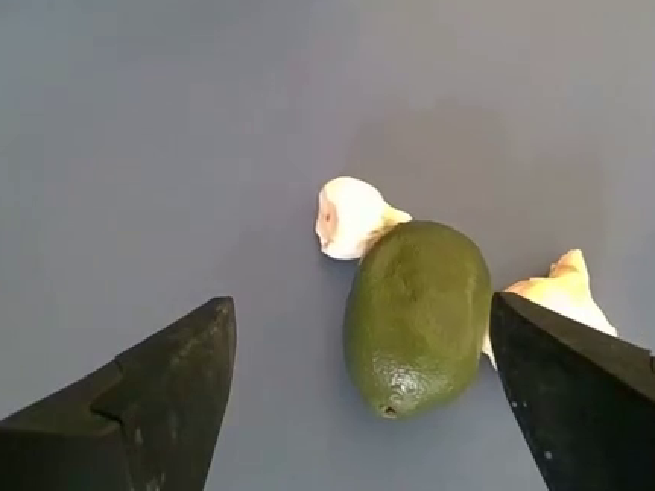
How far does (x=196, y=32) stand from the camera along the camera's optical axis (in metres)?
0.274

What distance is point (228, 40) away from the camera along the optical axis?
27.1 cm

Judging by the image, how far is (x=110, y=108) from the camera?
251 mm

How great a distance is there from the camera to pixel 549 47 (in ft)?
0.877

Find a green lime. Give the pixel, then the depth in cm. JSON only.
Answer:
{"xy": [417, 316], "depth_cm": 15.7}

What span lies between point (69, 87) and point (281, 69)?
115mm

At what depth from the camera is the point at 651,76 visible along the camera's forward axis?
25.8 cm

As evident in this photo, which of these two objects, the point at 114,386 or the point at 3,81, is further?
the point at 3,81

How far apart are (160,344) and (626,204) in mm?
223

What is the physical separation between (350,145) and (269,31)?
9.0 cm

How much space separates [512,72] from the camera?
260mm

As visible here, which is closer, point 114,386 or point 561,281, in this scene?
point 114,386

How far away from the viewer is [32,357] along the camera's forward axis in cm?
19.7

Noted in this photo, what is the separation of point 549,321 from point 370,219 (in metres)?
0.114

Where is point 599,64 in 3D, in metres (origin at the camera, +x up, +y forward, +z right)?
(0.096, 0.262, 0.144)

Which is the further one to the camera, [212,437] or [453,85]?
[453,85]

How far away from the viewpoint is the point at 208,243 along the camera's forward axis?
0.218 metres

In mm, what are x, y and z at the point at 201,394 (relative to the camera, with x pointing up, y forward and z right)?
(-25, 82, -21)
